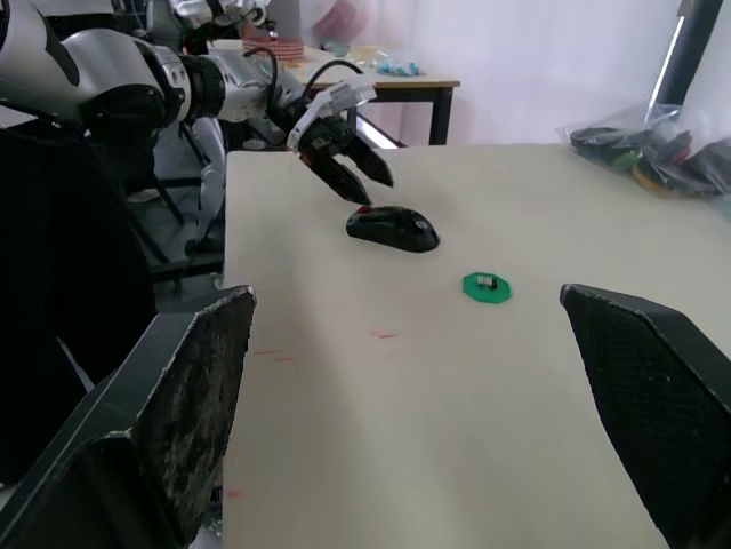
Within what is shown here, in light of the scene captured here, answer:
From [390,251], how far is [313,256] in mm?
83

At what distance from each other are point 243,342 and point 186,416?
3.0cm

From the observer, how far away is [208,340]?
7.4cm

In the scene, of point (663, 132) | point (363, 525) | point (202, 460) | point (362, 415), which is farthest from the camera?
point (663, 132)

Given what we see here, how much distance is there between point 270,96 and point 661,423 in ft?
1.65

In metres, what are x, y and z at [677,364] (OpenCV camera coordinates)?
(0.046, 0.014, 0.066)

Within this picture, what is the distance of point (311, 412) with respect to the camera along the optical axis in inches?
11.67

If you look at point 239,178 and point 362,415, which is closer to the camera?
point 362,415

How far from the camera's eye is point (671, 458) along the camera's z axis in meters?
0.07

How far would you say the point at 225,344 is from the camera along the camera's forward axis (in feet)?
0.27

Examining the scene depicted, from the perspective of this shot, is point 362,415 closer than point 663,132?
Yes

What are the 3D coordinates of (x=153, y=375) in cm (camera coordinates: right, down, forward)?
(-2.9, 1.4, 6.0)

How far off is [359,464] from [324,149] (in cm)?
34.6

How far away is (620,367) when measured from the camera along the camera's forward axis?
8.0 centimetres

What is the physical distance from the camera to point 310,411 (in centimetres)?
29.7

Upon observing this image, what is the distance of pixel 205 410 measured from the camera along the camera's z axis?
0.07m

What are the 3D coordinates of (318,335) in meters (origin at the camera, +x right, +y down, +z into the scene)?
(-0.039, 0.051, 0.364)

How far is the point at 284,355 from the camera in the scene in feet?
1.12

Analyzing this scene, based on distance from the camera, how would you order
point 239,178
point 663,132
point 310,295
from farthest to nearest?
point 663,132 > point 239,178 > point 310,295

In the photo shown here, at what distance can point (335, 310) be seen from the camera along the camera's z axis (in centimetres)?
39.4

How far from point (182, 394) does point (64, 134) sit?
1.321ft

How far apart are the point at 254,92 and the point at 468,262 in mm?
295

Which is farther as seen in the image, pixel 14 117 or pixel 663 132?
pixel 663 132
